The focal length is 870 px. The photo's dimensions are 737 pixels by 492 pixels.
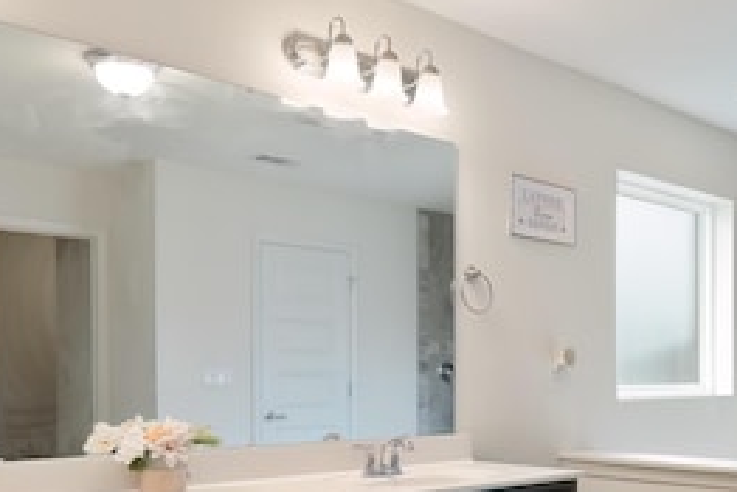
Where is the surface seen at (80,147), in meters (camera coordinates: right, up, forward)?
(-0.71, 0.23, 2.45)

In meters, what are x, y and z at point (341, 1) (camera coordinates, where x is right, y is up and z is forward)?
(-0.06, 0.75, 2.93)

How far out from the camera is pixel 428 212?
10.0ft

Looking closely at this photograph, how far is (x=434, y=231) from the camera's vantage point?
3.05 metres

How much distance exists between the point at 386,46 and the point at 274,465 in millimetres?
1361

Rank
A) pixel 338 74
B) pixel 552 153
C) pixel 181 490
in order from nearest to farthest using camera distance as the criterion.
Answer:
pixel 181 490 < pixel 338 74 < pixel 552 153

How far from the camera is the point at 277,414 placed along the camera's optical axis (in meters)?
2.63

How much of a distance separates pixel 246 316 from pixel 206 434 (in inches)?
14.1

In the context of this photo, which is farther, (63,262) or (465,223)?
(465,223)

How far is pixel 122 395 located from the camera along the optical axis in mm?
2377

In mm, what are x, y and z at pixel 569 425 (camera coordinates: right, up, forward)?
(812, -725, 3393)

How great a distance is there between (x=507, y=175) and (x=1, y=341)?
5.89 feet

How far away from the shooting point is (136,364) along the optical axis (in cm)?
241

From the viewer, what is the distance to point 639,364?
3.94m

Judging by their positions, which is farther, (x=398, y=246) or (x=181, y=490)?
(x=398, y=246)

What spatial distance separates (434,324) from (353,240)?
0.40 meters

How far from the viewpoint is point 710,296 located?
4261 mm

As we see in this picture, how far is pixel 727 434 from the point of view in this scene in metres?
4.12

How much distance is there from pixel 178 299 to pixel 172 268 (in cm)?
9

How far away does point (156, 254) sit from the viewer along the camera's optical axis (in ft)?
8.19

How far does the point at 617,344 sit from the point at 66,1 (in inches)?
97.3

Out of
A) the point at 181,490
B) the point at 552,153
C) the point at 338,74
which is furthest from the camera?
the point at 552,153
